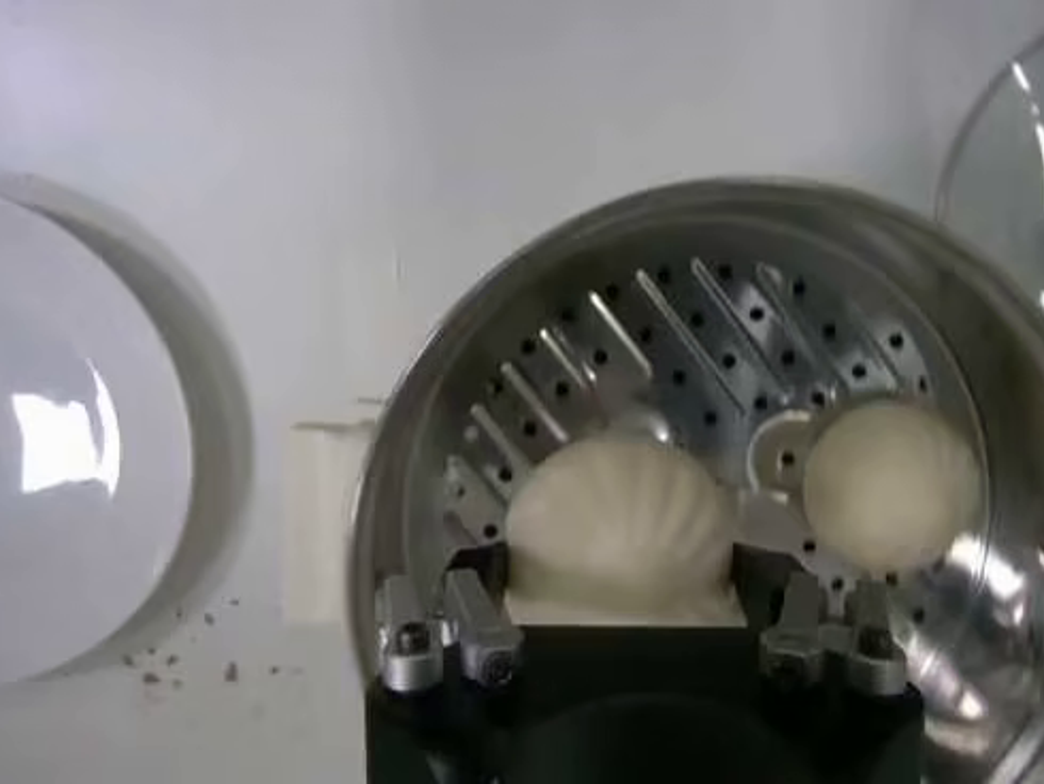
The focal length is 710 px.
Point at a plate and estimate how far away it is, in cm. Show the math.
Location: (41, 403)
Edge pixels: (45, 218), (45, 672)
Span in the image = 672 - 218 = 454 px
True span ≈ 29.2 cm
Depth = focal length × true span / span in the image = 710 × 29.2 / 454 = 45.7 cm
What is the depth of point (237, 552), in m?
0.48
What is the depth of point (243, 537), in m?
0.48
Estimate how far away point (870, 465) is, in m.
0.30
